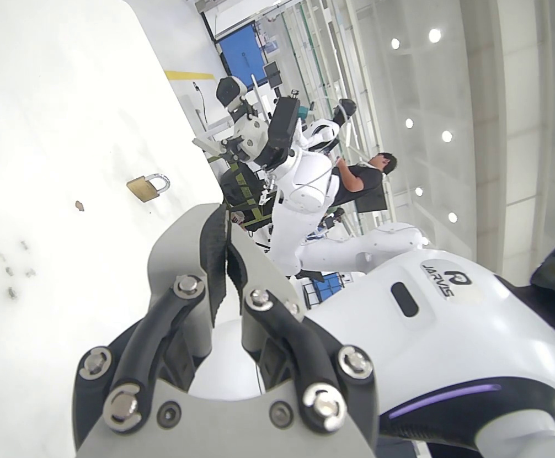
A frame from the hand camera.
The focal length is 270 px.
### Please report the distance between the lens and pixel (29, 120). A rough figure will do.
25 cm

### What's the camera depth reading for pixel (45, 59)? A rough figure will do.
29 cm

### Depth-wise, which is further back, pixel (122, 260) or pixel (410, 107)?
Pixel (410, 107)

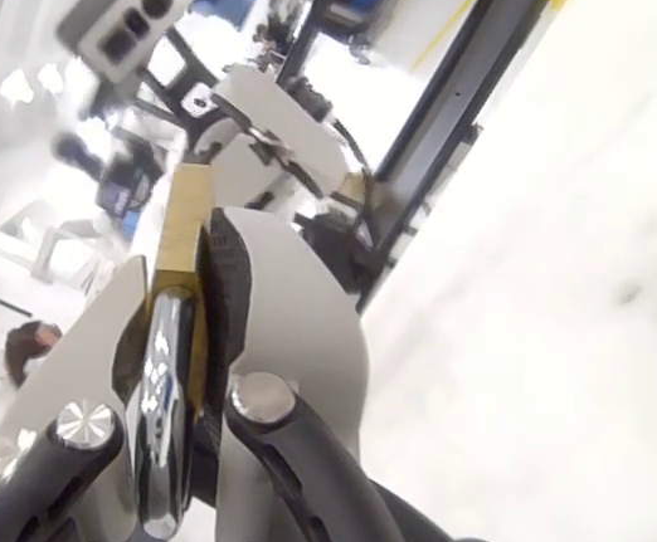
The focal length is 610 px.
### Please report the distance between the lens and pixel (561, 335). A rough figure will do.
33 cm

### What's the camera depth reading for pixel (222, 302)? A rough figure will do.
11 cm

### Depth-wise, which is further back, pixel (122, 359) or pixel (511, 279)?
Pixel (511, 279)

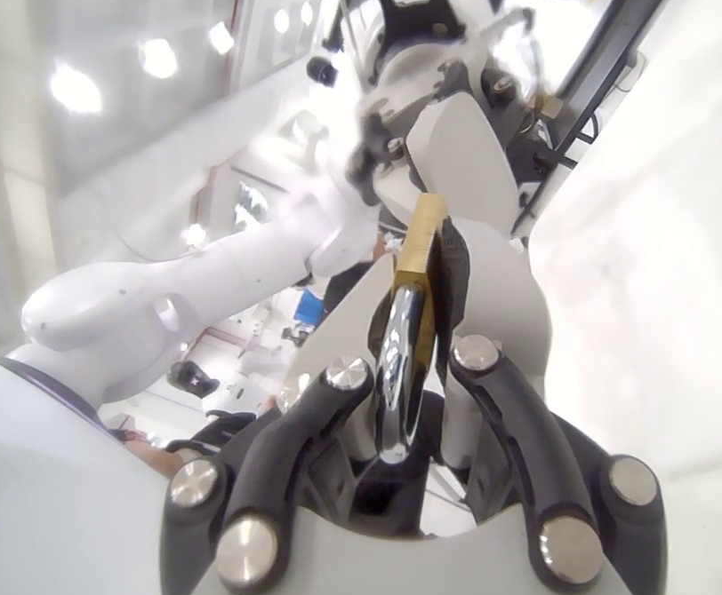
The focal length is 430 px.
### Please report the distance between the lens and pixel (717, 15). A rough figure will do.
29 cm

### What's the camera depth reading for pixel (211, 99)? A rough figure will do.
479 cm

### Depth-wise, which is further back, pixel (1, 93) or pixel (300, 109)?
Pixel (300, 109)

